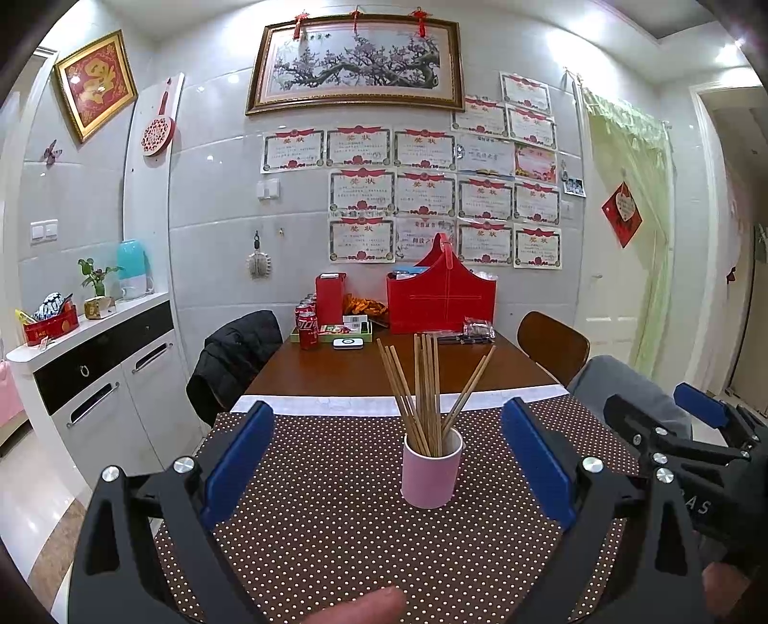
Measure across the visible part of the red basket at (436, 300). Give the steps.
Real size ≈ 39.5 cm
Opposite edges: (387, 284), (490, 280)
Size in the image = √((490 - 387)² + (284 - 280)²) = 103 px
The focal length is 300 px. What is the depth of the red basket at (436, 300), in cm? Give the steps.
Distance from the camera = focal length · real size / size in the image = 300 · 39.5 / 103 = 115.0 cm
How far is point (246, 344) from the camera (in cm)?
86.1
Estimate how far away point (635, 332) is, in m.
1.575
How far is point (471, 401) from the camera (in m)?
0.651
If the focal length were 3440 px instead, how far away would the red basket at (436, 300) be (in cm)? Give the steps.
Distance from the camera = focal length · real size / size in the image = 3440 · 39.5 / 103 = 1319.2 cm
